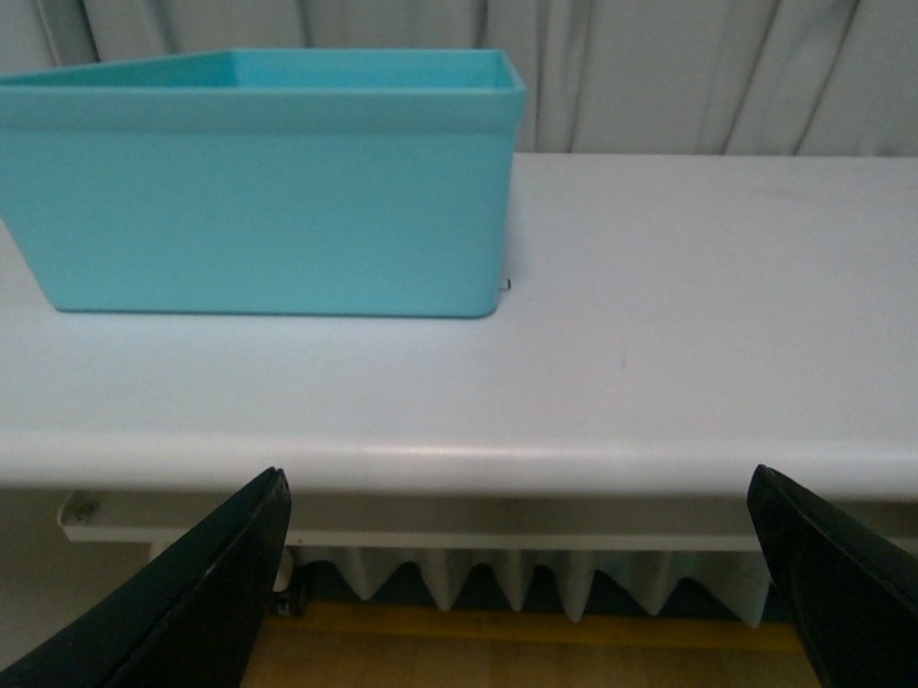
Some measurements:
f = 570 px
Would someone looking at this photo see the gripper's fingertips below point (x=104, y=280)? yes
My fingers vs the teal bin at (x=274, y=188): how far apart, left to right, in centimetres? left: 9.6 cm
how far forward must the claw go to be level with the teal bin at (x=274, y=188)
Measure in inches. 7.7 in
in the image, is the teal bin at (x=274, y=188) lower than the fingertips no
